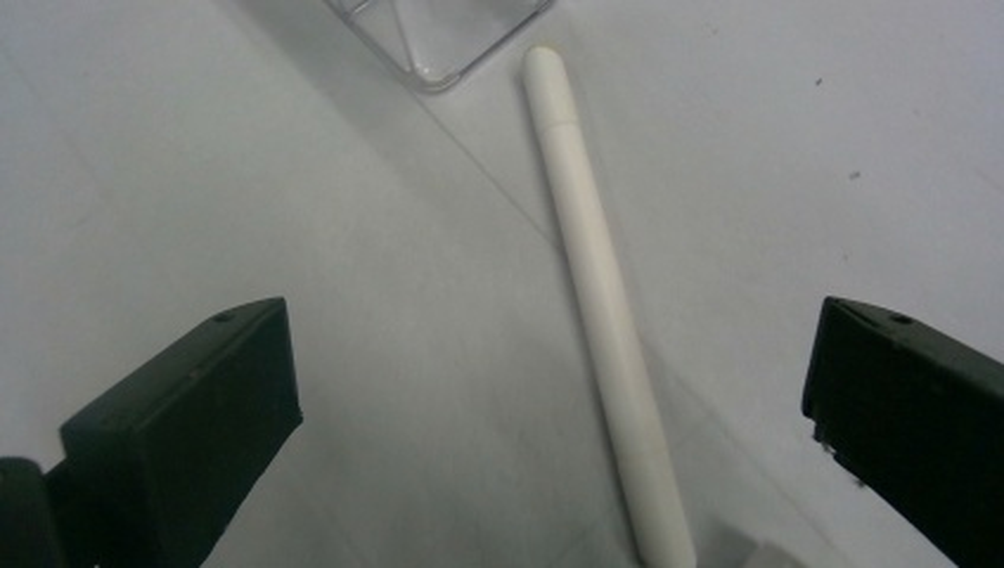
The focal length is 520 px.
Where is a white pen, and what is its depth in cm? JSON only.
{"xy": [600, 285], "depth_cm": 13.5}
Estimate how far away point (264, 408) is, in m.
0.079
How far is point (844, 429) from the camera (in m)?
0.081
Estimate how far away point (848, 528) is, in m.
0.128
